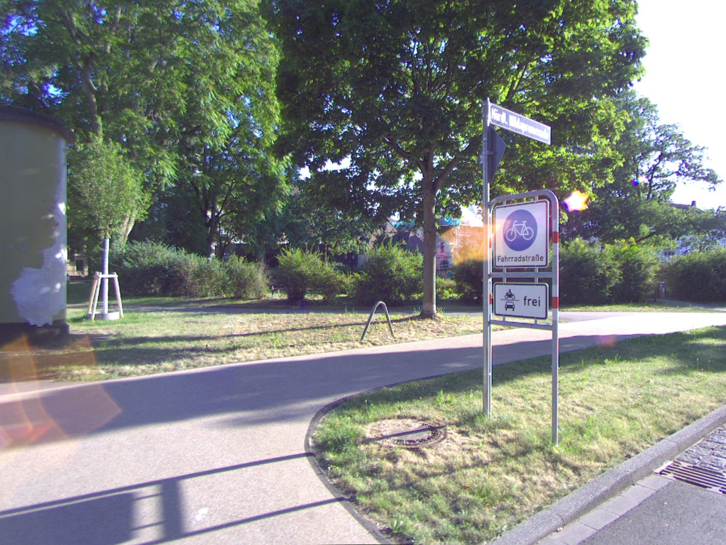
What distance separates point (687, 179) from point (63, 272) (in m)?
63.3

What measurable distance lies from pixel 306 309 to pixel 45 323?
7504 millimetres

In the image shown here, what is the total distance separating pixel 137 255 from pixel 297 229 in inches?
907

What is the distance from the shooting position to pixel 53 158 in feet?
28.8

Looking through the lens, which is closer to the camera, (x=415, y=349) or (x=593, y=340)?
(x=415, y=349)

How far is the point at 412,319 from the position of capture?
36.8ft

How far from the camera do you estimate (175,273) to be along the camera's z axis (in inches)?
827

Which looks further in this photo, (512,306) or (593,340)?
(593,340)

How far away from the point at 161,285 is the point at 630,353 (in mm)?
19526

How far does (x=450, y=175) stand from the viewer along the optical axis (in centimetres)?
1309

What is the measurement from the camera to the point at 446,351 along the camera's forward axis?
7453mm

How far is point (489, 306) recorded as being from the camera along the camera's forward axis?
180 inches

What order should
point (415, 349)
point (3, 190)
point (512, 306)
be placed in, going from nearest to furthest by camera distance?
point (512, 306) → point (415, 349) → point (3, 190)

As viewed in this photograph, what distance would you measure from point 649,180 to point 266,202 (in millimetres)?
47440

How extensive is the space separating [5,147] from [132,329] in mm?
4000

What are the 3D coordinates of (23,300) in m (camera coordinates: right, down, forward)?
(-6.21, 0.49, 8.33)

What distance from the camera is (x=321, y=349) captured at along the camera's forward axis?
7.70m

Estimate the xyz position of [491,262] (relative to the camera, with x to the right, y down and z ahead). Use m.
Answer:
(1.29, -0.10, 4.47)

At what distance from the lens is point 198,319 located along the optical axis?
12274 mm

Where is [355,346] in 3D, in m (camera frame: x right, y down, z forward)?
(-0.13, 1.26, 7.93)

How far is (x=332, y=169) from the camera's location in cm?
1051

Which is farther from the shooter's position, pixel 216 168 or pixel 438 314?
pixel 216 168

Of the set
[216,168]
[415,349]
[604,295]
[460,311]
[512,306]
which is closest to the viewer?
[512,306]
